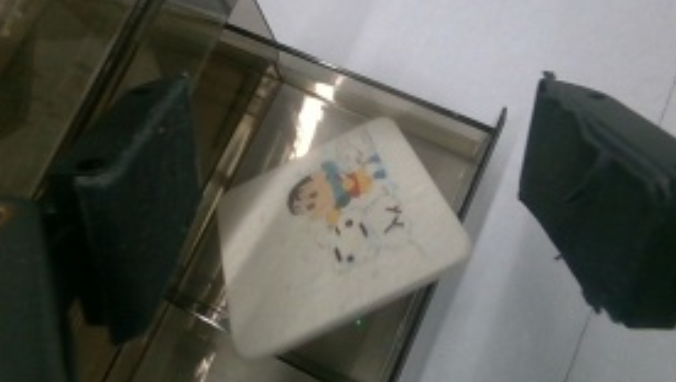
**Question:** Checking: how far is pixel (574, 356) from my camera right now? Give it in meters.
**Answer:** 0.145m

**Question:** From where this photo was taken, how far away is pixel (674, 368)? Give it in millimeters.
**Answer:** 142mm

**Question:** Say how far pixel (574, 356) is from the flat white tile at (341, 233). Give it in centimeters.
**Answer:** 7.1cm

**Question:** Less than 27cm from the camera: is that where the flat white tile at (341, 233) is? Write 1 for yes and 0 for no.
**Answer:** 1

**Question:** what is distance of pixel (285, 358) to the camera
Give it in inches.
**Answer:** 6.0in

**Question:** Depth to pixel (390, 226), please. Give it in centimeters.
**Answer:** 13.4cm

